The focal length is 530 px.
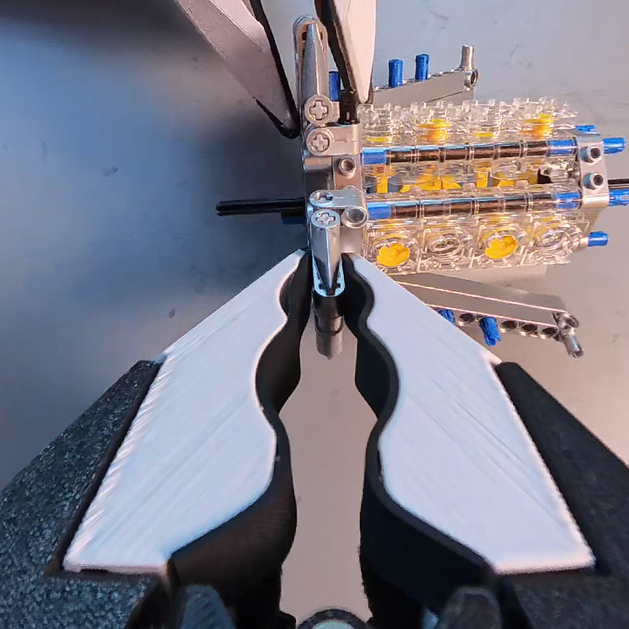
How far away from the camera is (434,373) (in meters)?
0.093

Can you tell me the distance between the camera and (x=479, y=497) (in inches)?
2.79

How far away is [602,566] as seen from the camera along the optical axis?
0.063 metres

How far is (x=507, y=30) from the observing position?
0.809 feet

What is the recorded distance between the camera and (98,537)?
67mm

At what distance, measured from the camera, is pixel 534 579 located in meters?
0.062

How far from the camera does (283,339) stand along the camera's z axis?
0.338 feet

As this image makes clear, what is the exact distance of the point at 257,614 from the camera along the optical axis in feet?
0.619
